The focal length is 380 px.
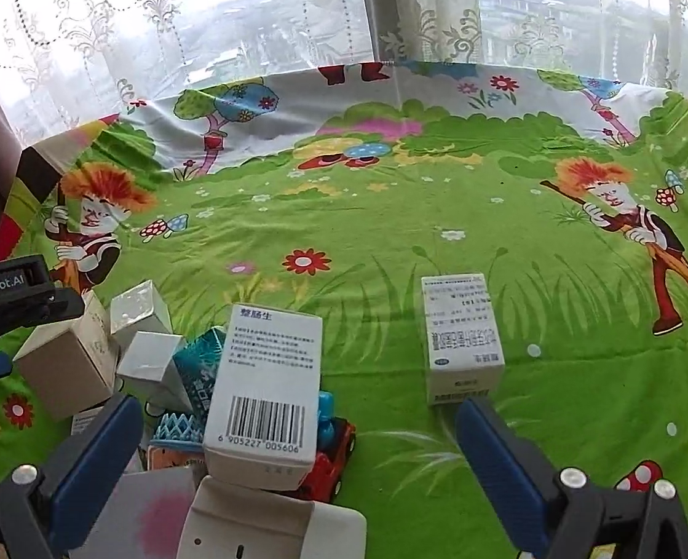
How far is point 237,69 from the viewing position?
529 millimetres

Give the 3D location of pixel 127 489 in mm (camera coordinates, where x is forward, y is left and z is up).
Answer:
(141, 102, -103)

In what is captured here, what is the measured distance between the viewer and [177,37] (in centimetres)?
48.0

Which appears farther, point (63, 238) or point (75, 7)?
point (75, 7)

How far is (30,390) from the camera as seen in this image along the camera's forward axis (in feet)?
0.766

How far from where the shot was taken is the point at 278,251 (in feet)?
1.069

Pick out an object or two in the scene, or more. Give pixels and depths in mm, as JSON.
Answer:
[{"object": "barcode carton", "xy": [265, 388], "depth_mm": 132}]

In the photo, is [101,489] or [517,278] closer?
[101,489]

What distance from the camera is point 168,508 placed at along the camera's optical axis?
0.138 m

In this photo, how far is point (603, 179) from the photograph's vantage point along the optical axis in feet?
1.160

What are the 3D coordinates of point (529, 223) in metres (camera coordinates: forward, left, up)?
(0.313, -0.169, 0.050)

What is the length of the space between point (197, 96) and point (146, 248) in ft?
1.013

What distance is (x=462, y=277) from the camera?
0.730 feet

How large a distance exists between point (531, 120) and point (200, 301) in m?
0.475

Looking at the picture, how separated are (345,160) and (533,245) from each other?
0.239 meters

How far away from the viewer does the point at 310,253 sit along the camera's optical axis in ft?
1.046

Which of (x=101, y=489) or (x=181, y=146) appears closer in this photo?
(x=101, y=489)

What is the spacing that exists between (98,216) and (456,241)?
398 millimetres
